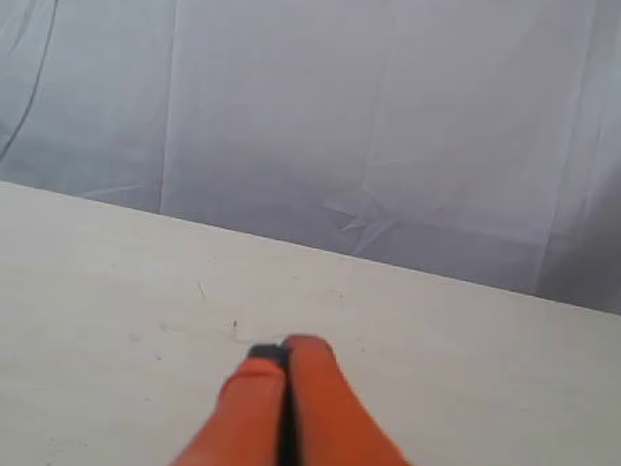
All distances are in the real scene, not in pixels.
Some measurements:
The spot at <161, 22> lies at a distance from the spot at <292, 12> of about 15.3 centimeters.
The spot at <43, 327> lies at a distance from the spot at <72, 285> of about 6.4 centimeters.
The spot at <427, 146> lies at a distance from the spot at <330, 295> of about 23.9 centimeters.
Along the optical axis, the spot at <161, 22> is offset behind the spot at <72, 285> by 19.8 centimeters.
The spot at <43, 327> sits 49.4 centimeters from the camera.
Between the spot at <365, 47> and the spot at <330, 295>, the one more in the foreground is the spot at <330, 295>.
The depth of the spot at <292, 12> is 72.2 centimeters.
